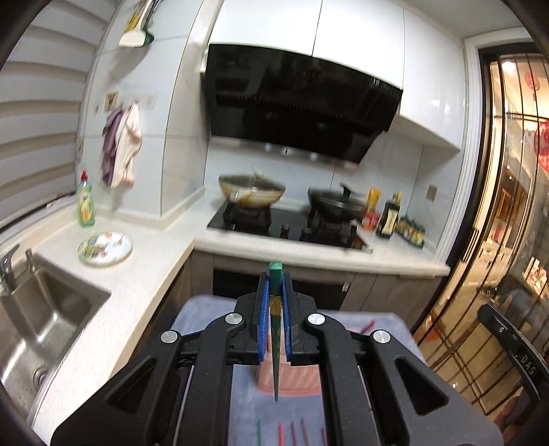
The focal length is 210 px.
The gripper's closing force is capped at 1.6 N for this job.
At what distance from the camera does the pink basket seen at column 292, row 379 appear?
302 millimetres
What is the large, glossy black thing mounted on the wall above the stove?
It is a range hood.
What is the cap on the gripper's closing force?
1.6 N
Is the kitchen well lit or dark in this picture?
The kitchen is brightly lit.
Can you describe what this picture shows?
A gripper reaches into a kitchen with pale counters, a metal sink, a stove with two pans under a black range hood, and a pink container in front of it holding upright items.
